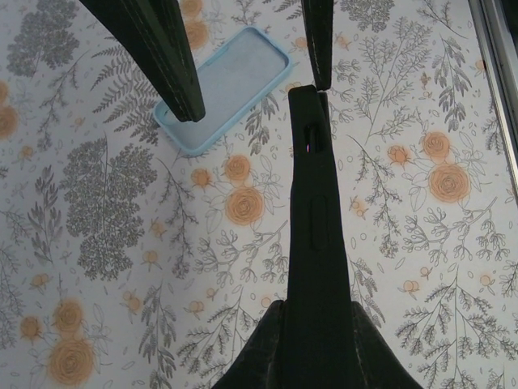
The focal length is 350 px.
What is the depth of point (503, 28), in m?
0.38
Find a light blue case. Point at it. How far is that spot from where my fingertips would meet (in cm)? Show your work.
Where the fingertips would meet: at (315, 320), depth ≈ 9.5 cm
Light blue case: at (244, 70), depth ≈ 38.8 cm
Forward = object depth - fingertip depth = 38.8 - 9.5 = 29.3 cm
Right of the fingertips ≈ -7.4 cm
Down from the fingertips ≈ -17.0 cm
Straight-line distance = √(forward² + right² + down²) = √(29.3² + (-7.4)² + (-17.0)²) = 34.7 cm
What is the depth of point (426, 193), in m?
0.34
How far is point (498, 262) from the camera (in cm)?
32.3
